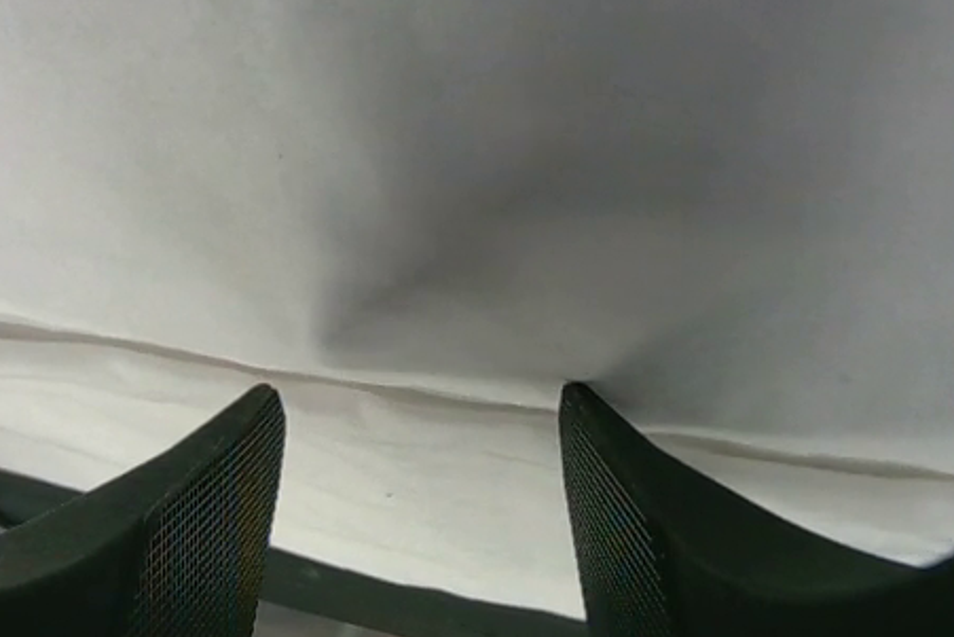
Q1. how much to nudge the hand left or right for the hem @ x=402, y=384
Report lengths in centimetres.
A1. 0.3 centimeters to the left

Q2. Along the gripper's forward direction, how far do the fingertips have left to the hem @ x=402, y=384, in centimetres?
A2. 1.0 centimeters

